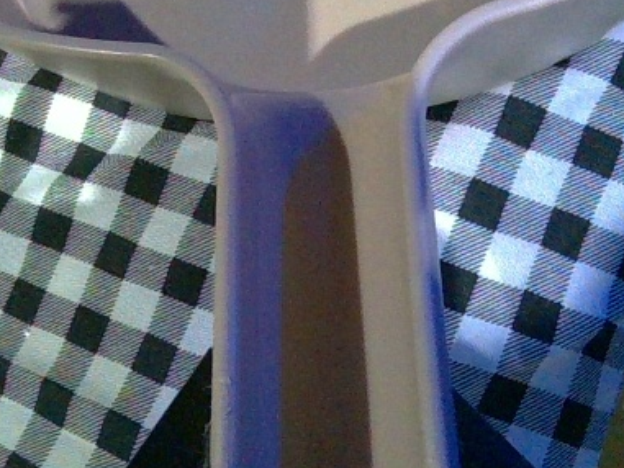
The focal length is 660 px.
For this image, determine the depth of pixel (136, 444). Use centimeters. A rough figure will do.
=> 16 centimeters
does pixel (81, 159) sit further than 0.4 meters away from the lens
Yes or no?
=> no
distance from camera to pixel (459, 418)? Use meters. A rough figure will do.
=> 0.10 meters
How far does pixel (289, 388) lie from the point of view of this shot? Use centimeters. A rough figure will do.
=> 9 centimeters
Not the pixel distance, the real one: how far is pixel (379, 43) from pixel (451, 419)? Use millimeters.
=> 103 millimeters
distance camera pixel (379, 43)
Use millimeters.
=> 154 millimeters
